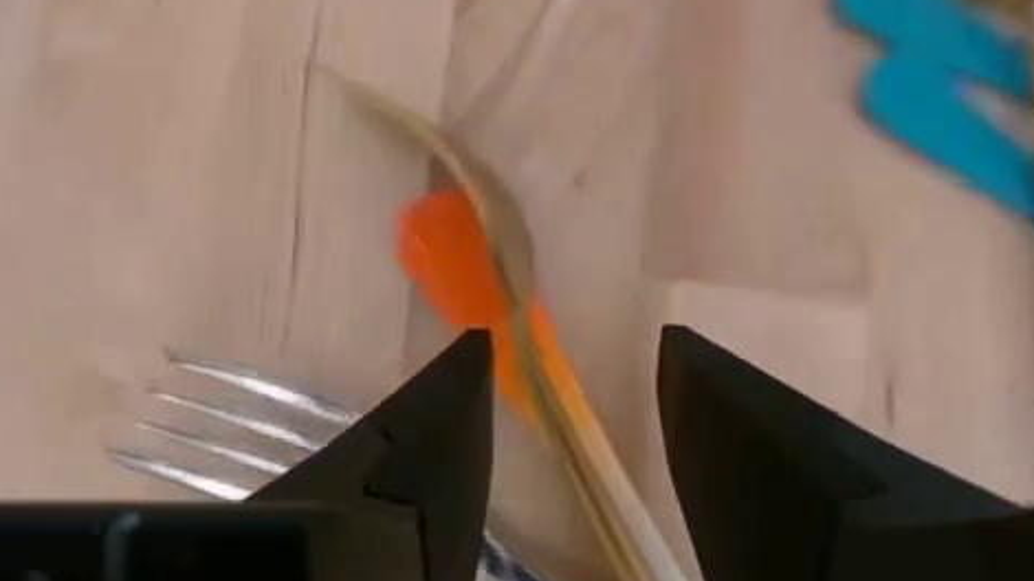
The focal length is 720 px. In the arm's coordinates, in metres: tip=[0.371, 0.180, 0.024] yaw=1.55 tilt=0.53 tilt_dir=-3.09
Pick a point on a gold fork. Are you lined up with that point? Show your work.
Gold fork: pixel (509, 243)
Going straight down, the gripper lands at: (576, 352)
Error right in the picture ~ -0.013 m
Error up in the picture ~ 0.022 m
Picture right, in the arm's axes = (cos(yaw), sin(yaw)) = (cos(1.55), sin(1.55)) = (0.021, 1.000)
Picture up, in the arm's axes = (-sin(yaw), cos(yaw)) = (-1.000, 0.021)
Move = error right * picture right + error up * picture up = -0.013 * (0.021, 1.000) + 0.022 * (-1.000, 0.021) = (-0.022, -0.013) m
New position = tip + move = (0.371, 0.180) + (-0.022, -0.013) = (0.349, 0.167) m
Length of the move = sqrt((-0.022)**2 + (-0.013)**2) = 0.026 m
Lined up (within 0.02 m)? 0.026 >= 0.02, so no
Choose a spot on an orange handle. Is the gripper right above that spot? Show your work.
Orange handle: pixel (456, 260)
Going straight down, the gripper lands at: (576, 352)
Error right in the picture ~ -0.024 m
Error up in the picture ~ 0.018 m
Picture right, in the arm's axes = (cos(yaw), sin(yaw)) = (cos(1.55), sin(1.55)) = (0.021, 1.000)
Picture up, in the arm's axes = (-sin(yaw), cos(yaw)) = (-1.000, 0.021)
Move = error right * picture right + error up * picture up = -0.024 * (0.021, 1.000) + 0.018 * (-1.000, 0.021) = (-0.019, -0.024) m
New position = tip + move = (0.371, 0.180) + (-0.019, -0.024) = (0.352, 0.156) m
Length of the move = sqrt((-0.019)**2 + (-0.024)**2) = 0.031 m
Lined up (within 0.02 m)? 0.031 >= 0.02, so no
